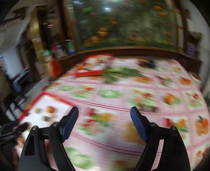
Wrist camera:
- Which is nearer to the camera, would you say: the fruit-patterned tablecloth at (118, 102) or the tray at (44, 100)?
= fruit-patterned tablecloth
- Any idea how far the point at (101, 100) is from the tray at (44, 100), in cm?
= 30.4
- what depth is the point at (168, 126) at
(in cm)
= 15.0
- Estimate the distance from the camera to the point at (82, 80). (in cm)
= 43.5
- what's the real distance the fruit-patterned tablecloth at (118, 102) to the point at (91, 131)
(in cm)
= 12.5
